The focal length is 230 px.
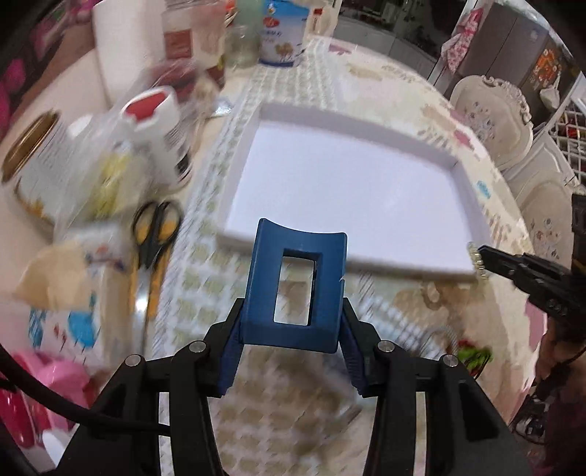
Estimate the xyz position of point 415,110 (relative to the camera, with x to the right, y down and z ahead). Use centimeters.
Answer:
(28.7, -32.1, 40.2)

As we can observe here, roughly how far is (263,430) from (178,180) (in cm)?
25.5

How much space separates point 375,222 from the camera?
23.6 centimetres

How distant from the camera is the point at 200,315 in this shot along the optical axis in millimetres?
173

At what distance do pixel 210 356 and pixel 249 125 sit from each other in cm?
25.0

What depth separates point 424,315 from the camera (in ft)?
0.66

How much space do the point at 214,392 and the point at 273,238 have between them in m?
0.08

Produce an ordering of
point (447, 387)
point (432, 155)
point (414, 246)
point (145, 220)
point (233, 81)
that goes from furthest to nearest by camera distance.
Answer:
point (233, 81), point (432, 155), point (414, 246), point (145, 220), point (447, 387)

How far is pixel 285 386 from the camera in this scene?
0.16 metres

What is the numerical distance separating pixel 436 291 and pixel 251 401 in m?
0.22

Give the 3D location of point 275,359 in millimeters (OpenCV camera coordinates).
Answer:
(-14, 93, 169)

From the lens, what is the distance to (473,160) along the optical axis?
36.7 cm

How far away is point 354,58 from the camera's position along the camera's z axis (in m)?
0.51

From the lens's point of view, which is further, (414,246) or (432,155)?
(432,155)

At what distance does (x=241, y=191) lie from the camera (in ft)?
0.75

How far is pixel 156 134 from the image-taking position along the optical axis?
15.2cm

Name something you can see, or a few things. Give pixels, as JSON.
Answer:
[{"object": "tie", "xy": [476, 262]}]

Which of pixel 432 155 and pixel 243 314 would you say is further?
pixel 432 155
